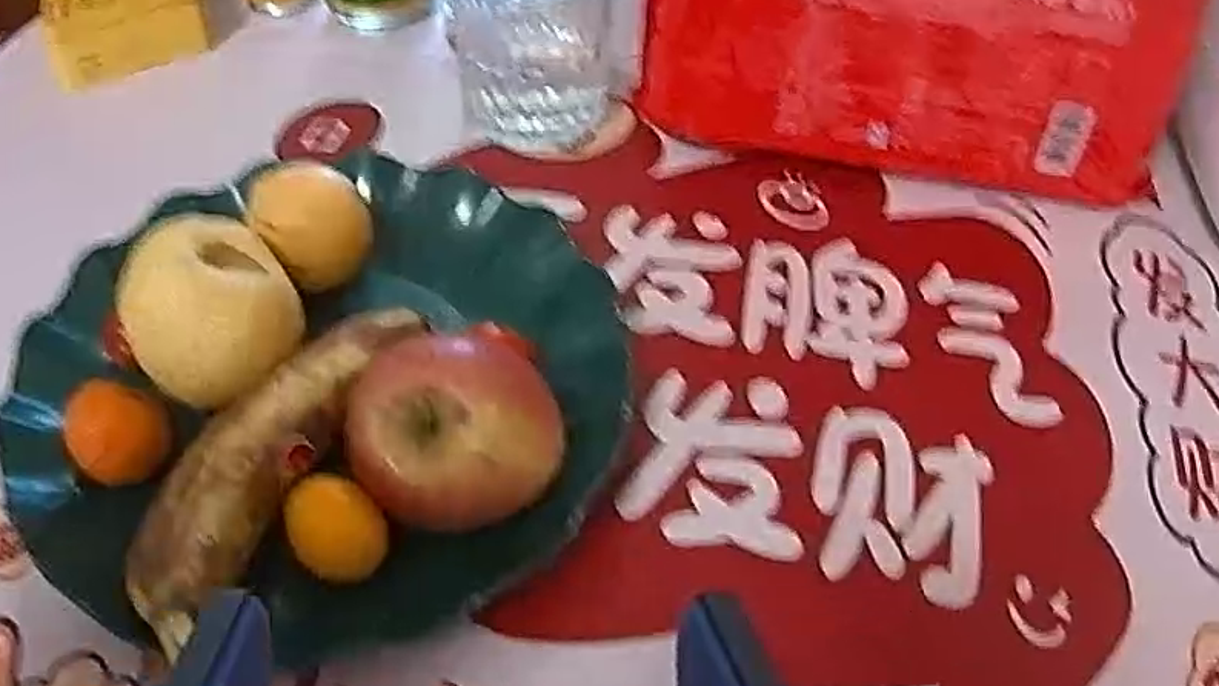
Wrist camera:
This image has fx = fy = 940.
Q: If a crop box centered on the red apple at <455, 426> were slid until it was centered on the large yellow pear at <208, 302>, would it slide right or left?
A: left
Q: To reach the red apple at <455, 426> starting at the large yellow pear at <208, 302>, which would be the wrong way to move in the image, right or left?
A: left
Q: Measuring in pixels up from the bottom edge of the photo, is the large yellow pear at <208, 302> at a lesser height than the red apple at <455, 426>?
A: no
